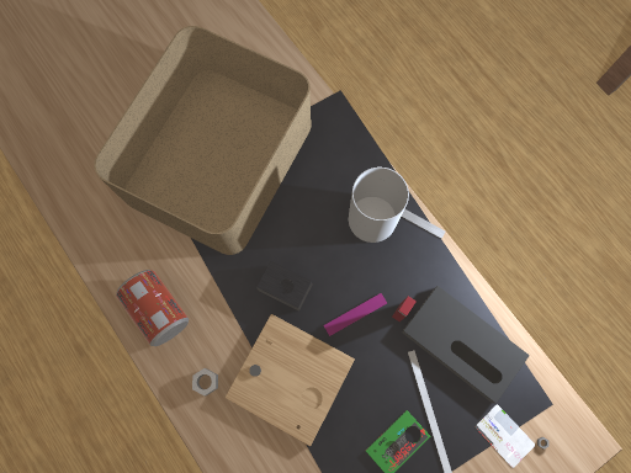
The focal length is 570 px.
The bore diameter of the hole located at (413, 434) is 2.7 centimetres.
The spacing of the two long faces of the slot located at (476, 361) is 2.4 centimetres.
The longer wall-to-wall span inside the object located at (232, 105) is 30.6 centimetres.
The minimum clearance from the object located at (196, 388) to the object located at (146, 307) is 7.4 centimetres.
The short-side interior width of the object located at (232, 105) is 24.8 centimetres.
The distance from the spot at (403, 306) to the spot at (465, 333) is 13.1 centimetres.
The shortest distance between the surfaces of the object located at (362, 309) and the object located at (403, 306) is 1.9 centimetres.
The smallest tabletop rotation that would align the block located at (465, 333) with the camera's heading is 50°.
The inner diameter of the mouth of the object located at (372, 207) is 8.5 centimetres.
